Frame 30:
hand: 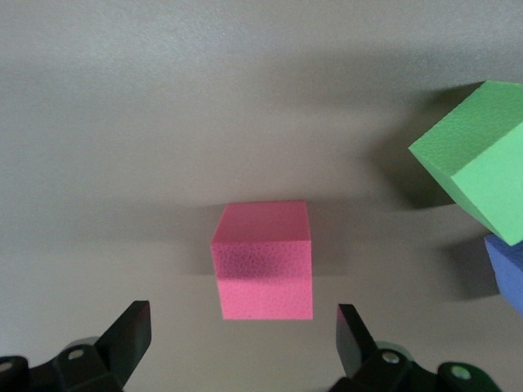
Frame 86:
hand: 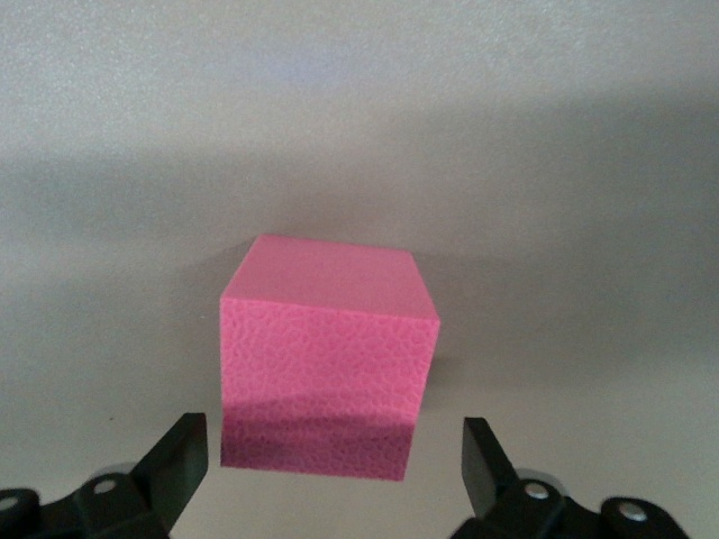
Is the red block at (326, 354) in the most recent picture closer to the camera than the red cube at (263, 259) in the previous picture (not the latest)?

Yes.

